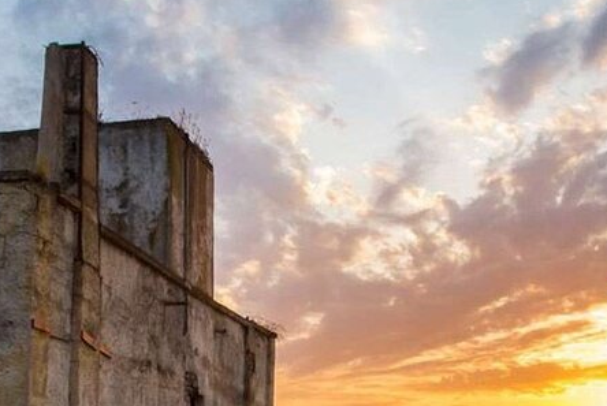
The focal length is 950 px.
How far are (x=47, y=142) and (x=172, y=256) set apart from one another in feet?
19.1

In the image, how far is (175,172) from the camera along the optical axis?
16.4 metres

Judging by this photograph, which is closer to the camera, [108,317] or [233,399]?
[108,317]

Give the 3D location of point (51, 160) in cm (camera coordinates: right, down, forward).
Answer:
(-276, -47, 1029)

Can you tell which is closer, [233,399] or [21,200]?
[21,200]

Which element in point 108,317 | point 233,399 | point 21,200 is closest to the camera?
point 21,200

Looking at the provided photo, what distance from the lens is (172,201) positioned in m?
16.2

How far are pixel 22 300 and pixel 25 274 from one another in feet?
0.80

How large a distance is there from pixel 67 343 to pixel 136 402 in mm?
2342

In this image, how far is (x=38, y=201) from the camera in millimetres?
8877

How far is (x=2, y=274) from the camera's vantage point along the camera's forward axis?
28.2ft

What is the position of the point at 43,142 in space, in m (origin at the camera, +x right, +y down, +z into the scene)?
(-2.90, -0.67, 10.48)

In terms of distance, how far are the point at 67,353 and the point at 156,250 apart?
21.6ft

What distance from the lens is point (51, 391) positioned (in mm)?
8846

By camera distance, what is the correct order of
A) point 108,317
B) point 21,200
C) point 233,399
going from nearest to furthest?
point 21,200 → point 108,317 → point 233,399

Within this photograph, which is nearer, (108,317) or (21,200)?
(21,200)

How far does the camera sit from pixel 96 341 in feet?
32.5

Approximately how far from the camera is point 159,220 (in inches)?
629

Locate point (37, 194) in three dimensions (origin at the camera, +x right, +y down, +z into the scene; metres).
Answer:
(-2.53, -0.08, 8.89)

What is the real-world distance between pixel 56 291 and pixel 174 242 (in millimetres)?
7058

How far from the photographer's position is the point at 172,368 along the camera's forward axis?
42.1ft

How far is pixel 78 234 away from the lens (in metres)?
9.65

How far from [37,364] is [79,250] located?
57.4 inches
